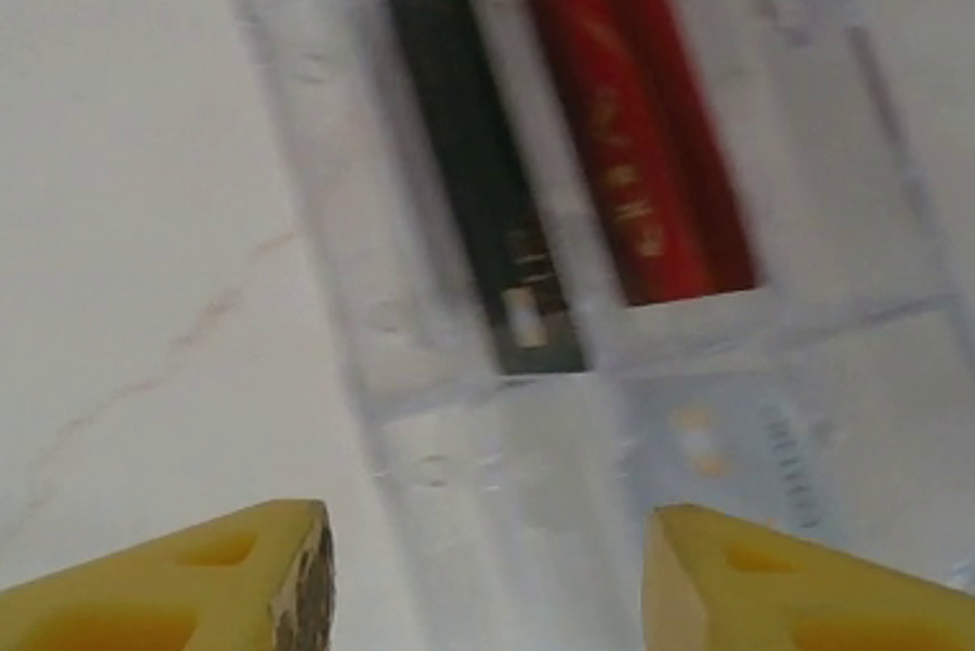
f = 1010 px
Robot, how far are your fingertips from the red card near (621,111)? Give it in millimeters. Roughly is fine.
roughly 85 mm
